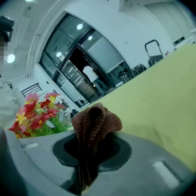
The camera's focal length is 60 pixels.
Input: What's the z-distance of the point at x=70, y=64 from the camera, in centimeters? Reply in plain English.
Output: In this image, the depth of the point at x=70, y=64 is roughly 246.6 cm.
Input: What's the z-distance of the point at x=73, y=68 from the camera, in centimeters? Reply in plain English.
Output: In this image, the depth of the point at x=73, y=68 is roughly 255.2 cm.
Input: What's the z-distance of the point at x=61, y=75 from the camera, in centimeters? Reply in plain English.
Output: In this image, the depth of the point at x=61, y=75 is roughly 290.1 cm.
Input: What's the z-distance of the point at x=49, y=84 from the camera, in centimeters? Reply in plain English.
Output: In this image, the depth of the point at x=49, y=84 is roughly 288.7 cm.
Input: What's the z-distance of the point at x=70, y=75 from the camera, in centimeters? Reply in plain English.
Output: In this image, the depth of the point at x=70, y=75 is roughly 281.5 cm.
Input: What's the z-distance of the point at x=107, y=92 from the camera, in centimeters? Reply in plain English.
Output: In this image, the depth of the point at x=107, y=92 is roughly 272.4 cm.
